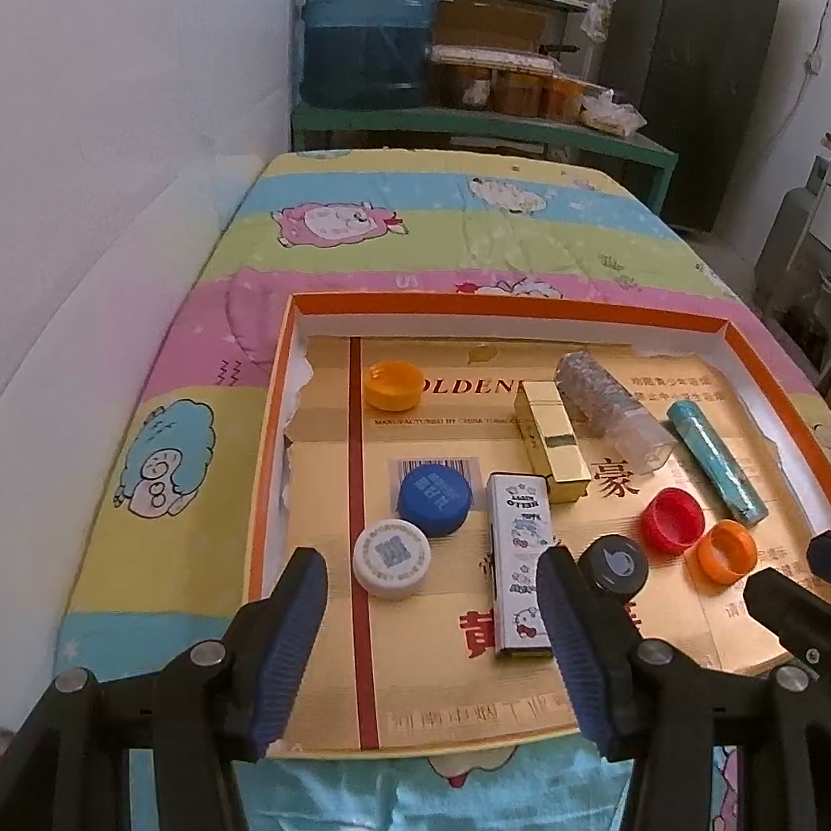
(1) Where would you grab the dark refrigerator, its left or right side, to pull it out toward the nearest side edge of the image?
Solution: right
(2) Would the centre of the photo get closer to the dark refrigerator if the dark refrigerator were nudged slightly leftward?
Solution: yes
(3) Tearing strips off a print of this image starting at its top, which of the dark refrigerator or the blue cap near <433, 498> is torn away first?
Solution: the dark refrigerator
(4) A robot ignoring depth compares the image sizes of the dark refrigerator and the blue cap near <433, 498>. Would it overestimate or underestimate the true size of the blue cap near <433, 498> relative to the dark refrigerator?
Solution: overestimate
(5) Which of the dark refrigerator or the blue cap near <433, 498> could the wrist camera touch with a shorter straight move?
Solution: the blue cap
